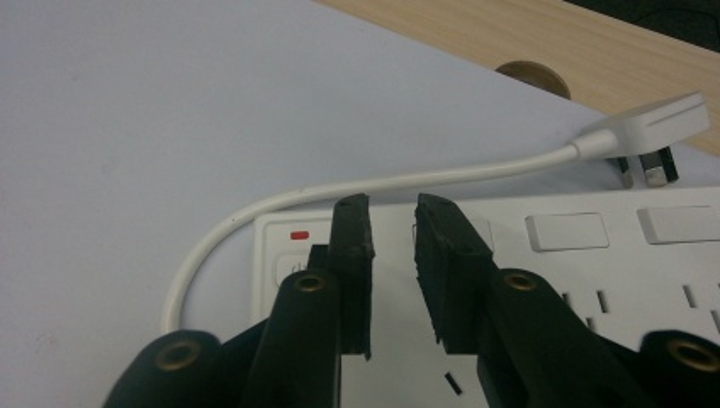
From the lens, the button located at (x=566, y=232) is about 0.139 m away.
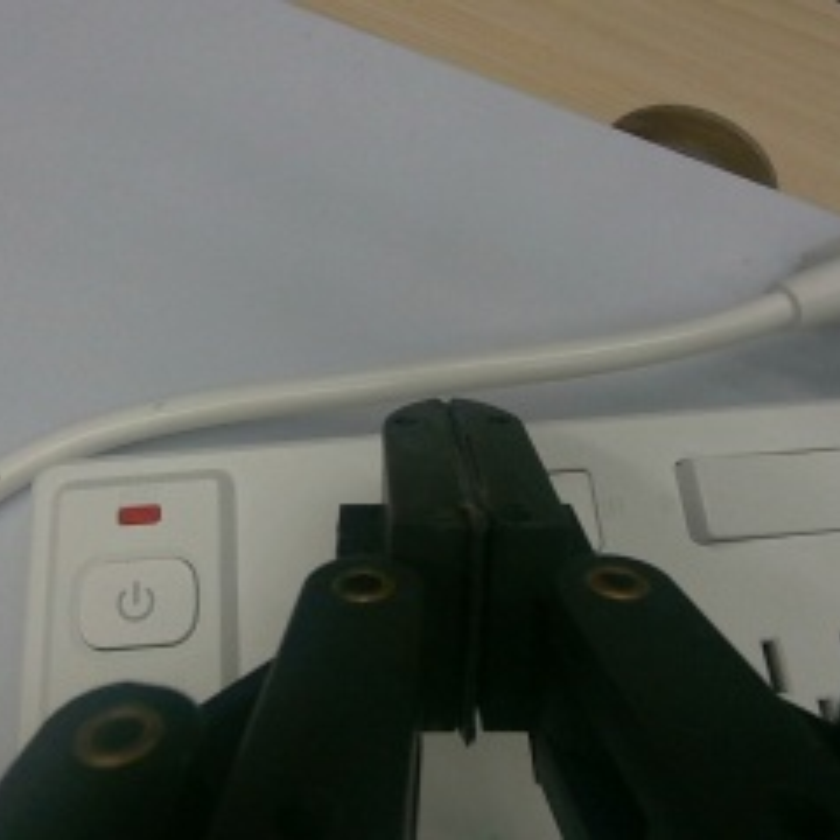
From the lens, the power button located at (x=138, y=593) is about 0.116 m away.
